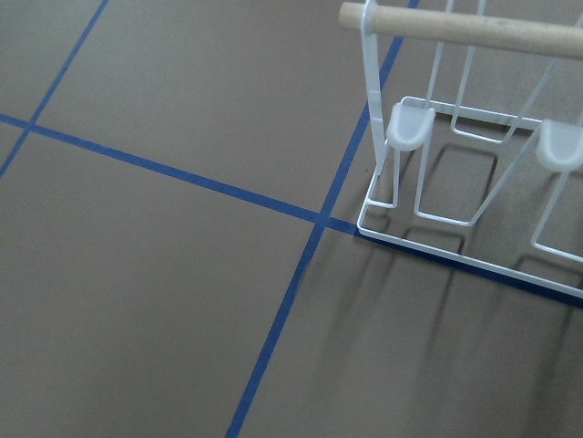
Which one is farther, camera-wise: the spot at [295, 247] or the spot at [373, 373]? Answer: spot at [295, 247]
Let me check the distance from the spot at [240, 203] to the spot at [38, 222]. [millimetres] Number only. Answer: 234
Work out how far the spot at [38, 222] is from the camera's viewpoint. [millimetres] Number only. Answer: 457
Would the spot at [240, 203] be more than 200 mm from the camera in this shot? Answer: yes
How far is the spot at [3, 107] from me, looking through this camera? [millimetres] Number only. Answer: 540
Which is nearer to us in this shot, the spot at [506, 198] or the spot at [118, 142]? Answer: spot at [506, 198]
